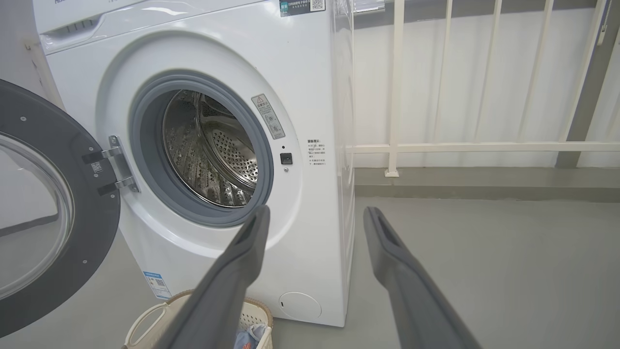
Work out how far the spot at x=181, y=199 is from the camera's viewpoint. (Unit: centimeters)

Roughly 60.0 cm.

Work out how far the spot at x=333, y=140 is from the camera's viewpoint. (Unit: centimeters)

Roughly 40.3 cm.

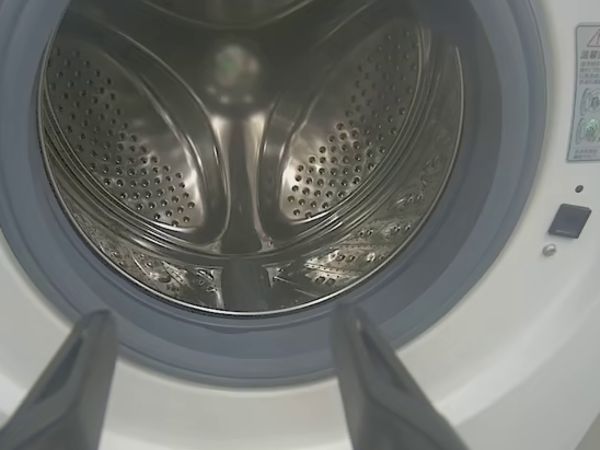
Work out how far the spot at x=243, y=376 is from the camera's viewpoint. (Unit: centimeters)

Roughly 39.0 cm.

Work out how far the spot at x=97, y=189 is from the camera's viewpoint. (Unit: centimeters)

Roughly 66.9 cm.

